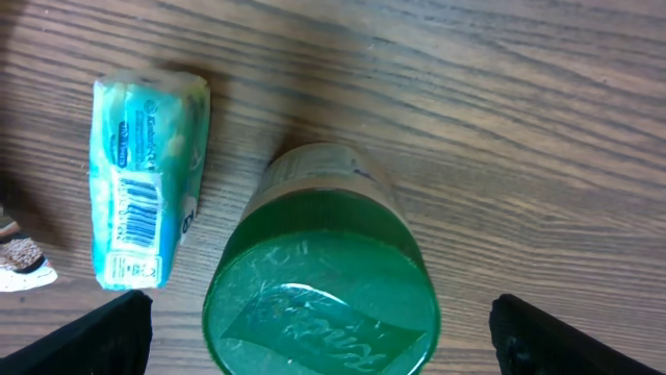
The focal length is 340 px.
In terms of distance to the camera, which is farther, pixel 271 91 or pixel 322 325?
pixel 271 91

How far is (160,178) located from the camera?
112 mm

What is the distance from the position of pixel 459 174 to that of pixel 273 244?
4.54 inches

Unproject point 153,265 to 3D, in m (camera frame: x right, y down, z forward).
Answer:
(-0.064, 0.029, 0.122)

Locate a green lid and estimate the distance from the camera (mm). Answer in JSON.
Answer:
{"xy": [317, 302], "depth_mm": 88}

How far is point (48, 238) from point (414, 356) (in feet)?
0.63

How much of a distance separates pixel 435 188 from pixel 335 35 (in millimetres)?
85

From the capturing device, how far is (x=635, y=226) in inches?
6.96

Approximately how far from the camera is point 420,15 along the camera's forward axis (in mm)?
139

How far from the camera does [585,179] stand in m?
0.17

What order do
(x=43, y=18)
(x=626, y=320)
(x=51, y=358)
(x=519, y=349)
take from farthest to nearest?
(x=626, y=320), (x=43, y=18), (x=519, y=349), (x=51, y=358)

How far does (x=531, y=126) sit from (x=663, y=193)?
0.08 meters

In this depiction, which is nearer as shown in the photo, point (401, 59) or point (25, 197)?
point (401, 59)

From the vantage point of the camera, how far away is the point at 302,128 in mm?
156

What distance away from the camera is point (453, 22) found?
0.14 meters

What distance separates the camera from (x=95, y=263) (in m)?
0.12

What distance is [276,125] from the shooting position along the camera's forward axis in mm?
155

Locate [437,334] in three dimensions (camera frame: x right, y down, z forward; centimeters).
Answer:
(3.0, 4.1, 9.3)

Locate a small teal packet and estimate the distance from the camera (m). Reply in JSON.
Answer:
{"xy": [139, 208], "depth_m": 0.116}
